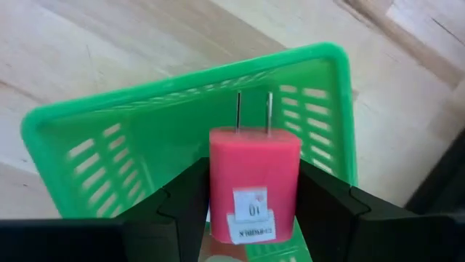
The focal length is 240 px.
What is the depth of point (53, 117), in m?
0.078
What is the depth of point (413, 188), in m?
0.170
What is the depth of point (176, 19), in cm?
12.4
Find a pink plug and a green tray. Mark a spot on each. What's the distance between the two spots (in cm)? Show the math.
Pink plug: at (253, 185), depth ≈ 8.2 cm
Green tray: at (109, 116), depth ≈ 12.6 cm
Difference in the image plane ≈ 7.8 cm
Depth difference = 12.6 − 8.2 = 4.4 cm
Straight-line distance = √(difference in the image plane² + depth difference²) = √(7.8² + 4.4²) = 9.0 cm
